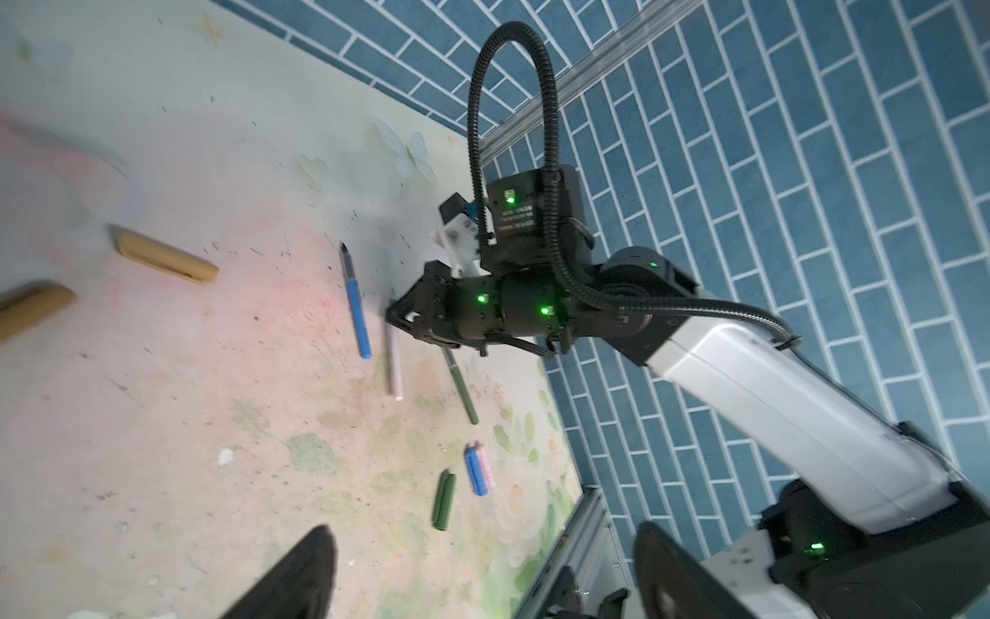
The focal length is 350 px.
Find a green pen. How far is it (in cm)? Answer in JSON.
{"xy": [451, 362], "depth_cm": 47.7}
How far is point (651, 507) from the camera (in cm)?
69.4
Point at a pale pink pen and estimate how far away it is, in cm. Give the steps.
Location: (479, 448)
Edges: (479, 442), (492, 488)
Size in pixels = sqrt((492 - 479)^2 + (488 - 442)^2) = 48 px
Actual size: about 6.2 cm
Depth = focal length * actual size / size in pixels = 350 * 6.2 / 48 = 45.2 cm
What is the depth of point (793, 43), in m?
0.489
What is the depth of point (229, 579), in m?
0.241
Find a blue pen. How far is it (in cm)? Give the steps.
Location: (348, 265)
Edges: (343, 244), (367, 358)
Size in pixels = sqrt((367 - 343)^2 + (358 - 244)^2) = 116 px
Actual size: about 12.2 cm
Depth = focal length * actual size / size in pixels = 350 * 12.2 / 116 = 36.8 cm
